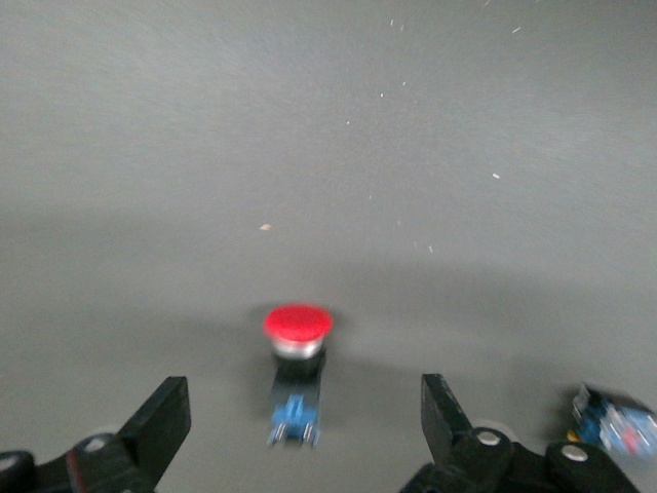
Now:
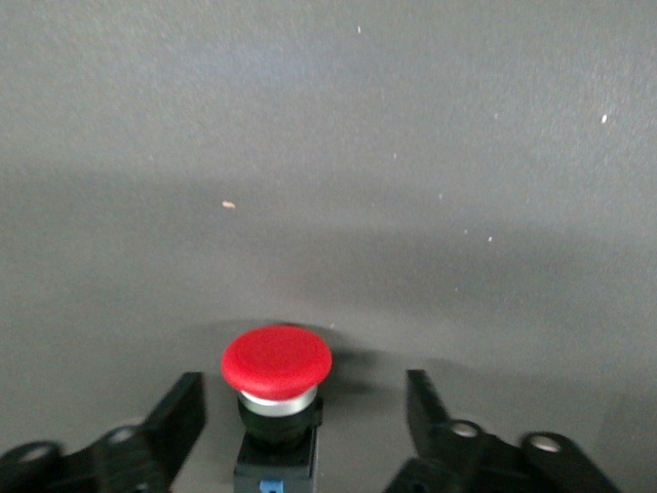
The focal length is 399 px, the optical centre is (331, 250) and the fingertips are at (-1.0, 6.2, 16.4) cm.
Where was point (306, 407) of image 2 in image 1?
[316, 352]
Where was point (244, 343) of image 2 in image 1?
[278, 312]
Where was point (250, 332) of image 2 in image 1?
[281, 306]
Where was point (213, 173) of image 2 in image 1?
[256, 207]
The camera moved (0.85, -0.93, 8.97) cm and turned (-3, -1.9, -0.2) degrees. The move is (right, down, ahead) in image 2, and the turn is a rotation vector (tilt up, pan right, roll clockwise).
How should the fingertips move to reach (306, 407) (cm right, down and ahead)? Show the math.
Same point in image 1: (316, 352)
Lens distortion: small
Corrected for the turn = (316, 352) rotated by (3, 1.9, 0.2) degrees = (329, 330)
Parallax in y = 330 - 407 = -77 px
Pixels from centre = 330 - 250 = 80 px
Depth = (focal length * move down - pixels from centre * move ahead) / parallax = (399 * (-0.93) - 80 * 8.97) / (-77) = (-371.07 - 717.6) / (-77) = -1088.67 / (-77) = 14.1 cm
Right of the camera = (x - centre x) * depth / focal length = (306 - 331) * 14.1 / 399 = -0.9 cm
Down from the camera = (y - centre y) * depth / focal length = (407 - 250) * 14.1 / 399 = 5.5 cm
Offset = (right, down, depth) - fingertips = (-0.9, 5.5, 14.1) - (-1.0, 6.2, 16.4) = (0.1, -0.7, -2.3) cm
Is that point where the fingertips would close? yes
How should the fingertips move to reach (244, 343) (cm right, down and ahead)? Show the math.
Same point in image 1: (278, 312)
Lens distortion: small
Corrected for the turn = (278, 312) rotated by (3, 1.9, 0.2) degrees = (292, 290)
Parallax in y = 290 - 343 = -53 px
Pixels from centre = 290 - 250 = 40 px
Depth = (focal length * move down - pixels from centre * move ahead) / parallax = (399 * (-0.93) - 40 * 8.97) / (-53) = (-371.07 - 358.8) / (-53) = -729.87 / (-53) = 13.8 cm
Right of the camera = (x - centre x) * depth / focal length = (244 - 331) * 13.8 / 399 = -3.0 cm
Down from the camera = (y - centre y) * depth / focal length = (343 - 250) * 13.8 / 399 = 3.2 cm
Offset = (right, down, depth) - fingertips = (-3.0, 3.2, 13.8) - (-1.0, 6.2, 16.4) = (-2.0, -3.0, -2.6) cm
Is that point where the fingertips would close? no
